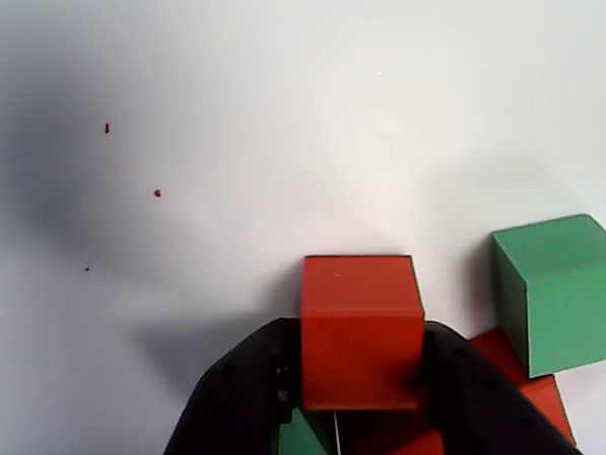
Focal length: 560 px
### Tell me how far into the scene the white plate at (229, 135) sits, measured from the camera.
10cm

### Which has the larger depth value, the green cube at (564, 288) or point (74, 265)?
point (74, 265)

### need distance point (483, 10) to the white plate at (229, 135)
5cm

